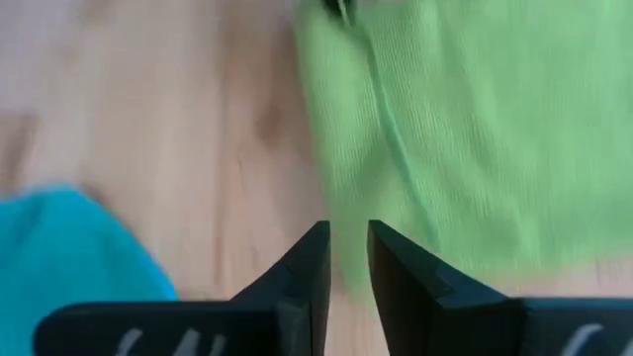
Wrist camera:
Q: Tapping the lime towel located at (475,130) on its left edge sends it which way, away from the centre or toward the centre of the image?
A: away from the centre
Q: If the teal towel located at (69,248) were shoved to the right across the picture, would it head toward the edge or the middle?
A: the middle
